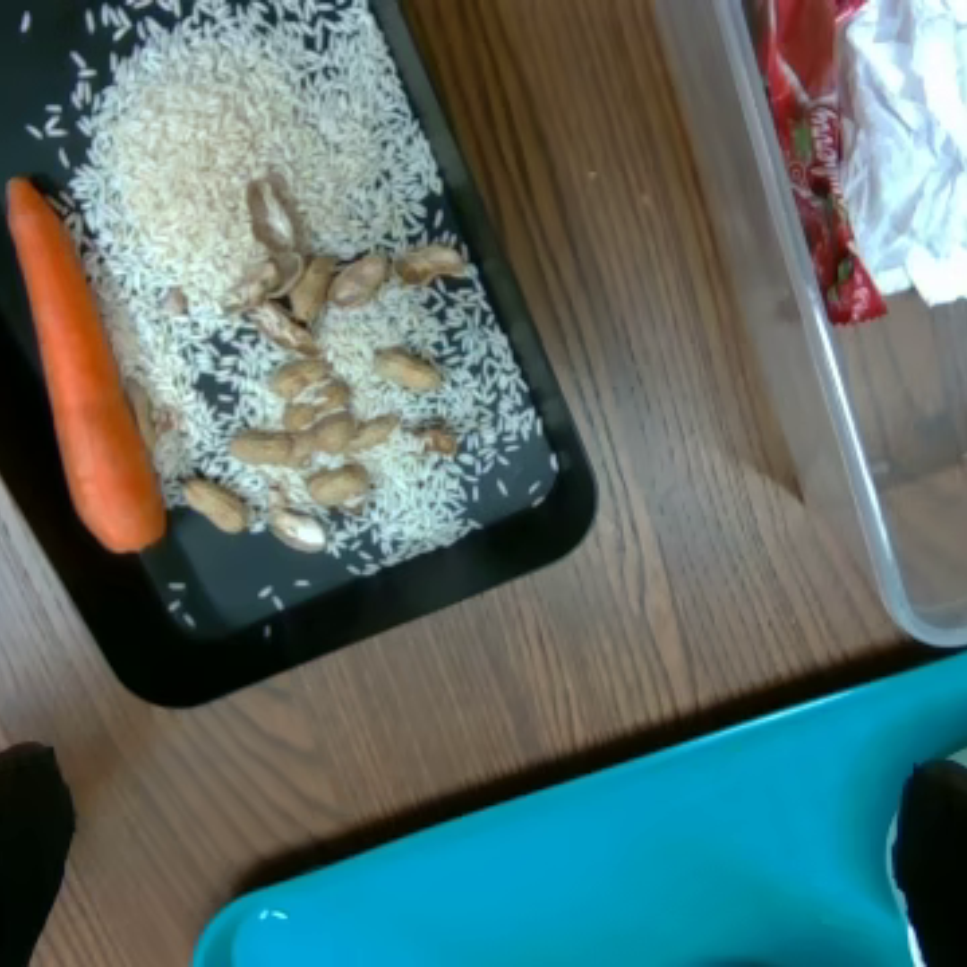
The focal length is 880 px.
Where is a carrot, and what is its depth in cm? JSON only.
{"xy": [111, 482], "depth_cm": 30.9}
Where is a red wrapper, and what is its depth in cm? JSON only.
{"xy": [801, 119], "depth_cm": 27.2}
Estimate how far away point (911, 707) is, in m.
0.369
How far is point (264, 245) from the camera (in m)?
0.309
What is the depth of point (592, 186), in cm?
31.5
